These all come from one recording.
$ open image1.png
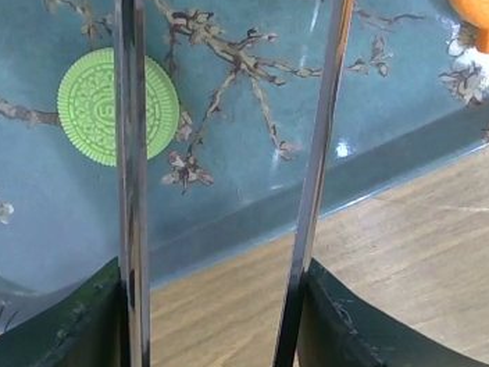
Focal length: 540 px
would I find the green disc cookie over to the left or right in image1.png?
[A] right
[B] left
[B]
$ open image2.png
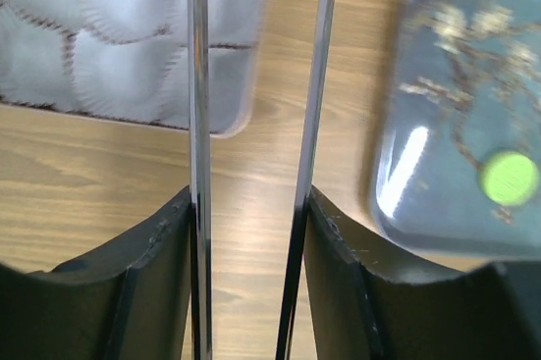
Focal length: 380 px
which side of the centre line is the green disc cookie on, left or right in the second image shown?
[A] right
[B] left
[A]
